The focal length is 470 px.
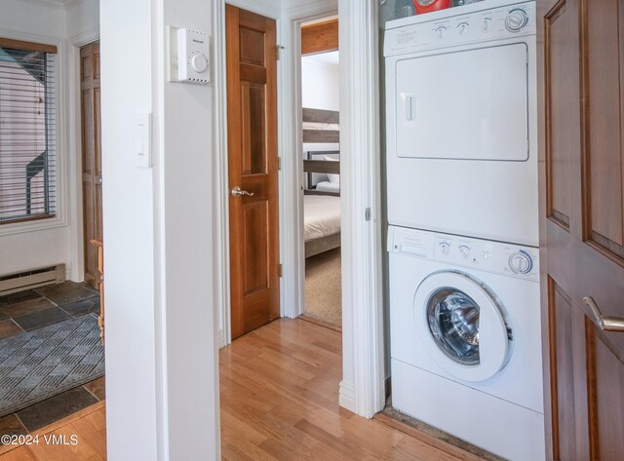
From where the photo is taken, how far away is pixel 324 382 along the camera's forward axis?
243cm

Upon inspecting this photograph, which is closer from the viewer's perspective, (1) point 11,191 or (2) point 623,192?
(2) point 623,192

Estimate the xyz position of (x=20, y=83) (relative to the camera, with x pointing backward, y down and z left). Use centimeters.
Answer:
(-385, -120, 238)

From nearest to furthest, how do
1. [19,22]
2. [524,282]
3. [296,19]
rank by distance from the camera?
[524,282]
[296,19]
[19,22]

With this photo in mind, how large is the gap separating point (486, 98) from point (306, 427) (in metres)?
1.52

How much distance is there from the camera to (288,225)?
3.23 metres

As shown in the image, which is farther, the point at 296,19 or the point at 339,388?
the point at 296,19

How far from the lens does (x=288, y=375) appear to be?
2510 mm

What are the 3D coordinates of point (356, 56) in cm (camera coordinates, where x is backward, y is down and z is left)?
(-197, -73, -19)

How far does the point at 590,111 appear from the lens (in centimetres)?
84

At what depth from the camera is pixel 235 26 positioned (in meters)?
2.82

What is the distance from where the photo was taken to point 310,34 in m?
4.82

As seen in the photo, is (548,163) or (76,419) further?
(76,419)

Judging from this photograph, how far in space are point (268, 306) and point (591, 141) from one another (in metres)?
2.62

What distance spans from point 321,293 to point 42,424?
226cm

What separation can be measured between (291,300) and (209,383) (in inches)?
80.9

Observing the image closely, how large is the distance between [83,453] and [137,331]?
0.97 m

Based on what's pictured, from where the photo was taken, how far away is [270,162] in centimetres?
314

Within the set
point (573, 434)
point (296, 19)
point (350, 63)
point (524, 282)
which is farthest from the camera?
point (296, 19)

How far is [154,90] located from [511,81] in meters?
1.20

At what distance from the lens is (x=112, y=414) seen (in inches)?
56.1

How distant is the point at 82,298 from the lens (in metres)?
3.79

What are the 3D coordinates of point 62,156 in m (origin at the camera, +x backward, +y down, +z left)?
(-4.09, -0.64, 2.16)
